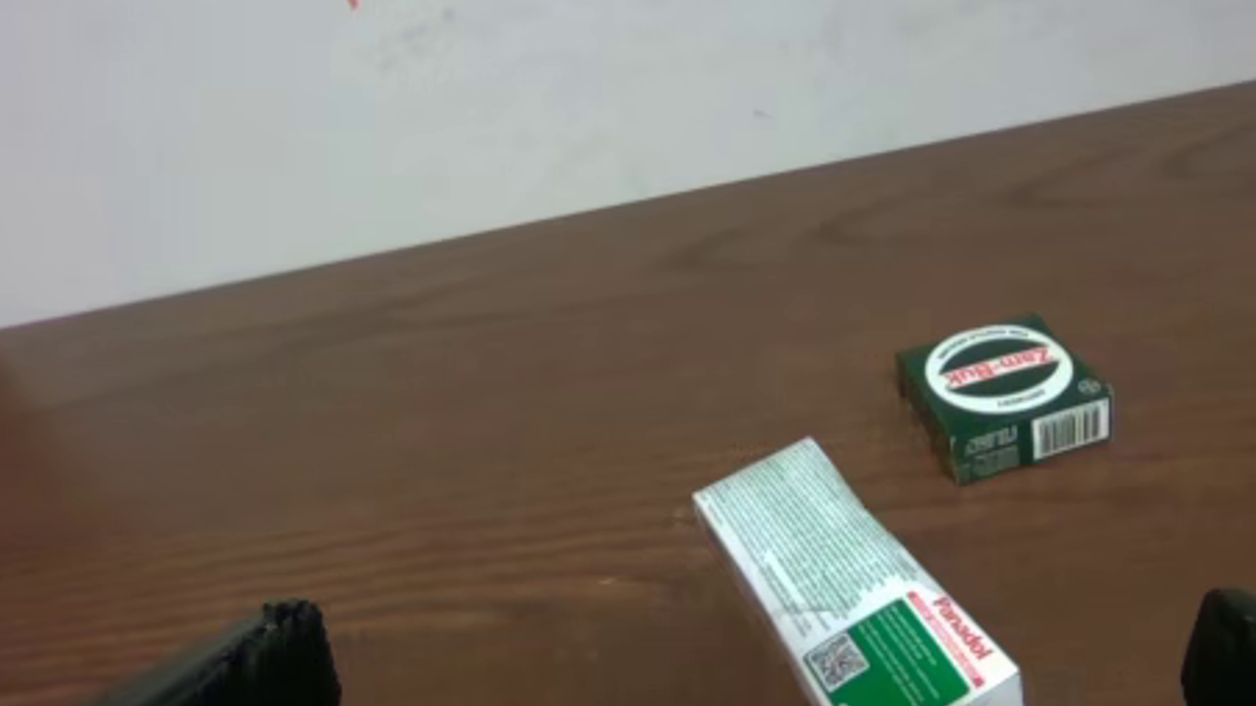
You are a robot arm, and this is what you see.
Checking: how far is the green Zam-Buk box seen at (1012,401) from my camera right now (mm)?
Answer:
It's about 335 mm away.
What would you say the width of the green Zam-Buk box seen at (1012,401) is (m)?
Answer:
About 0.065 m, judging by the image.
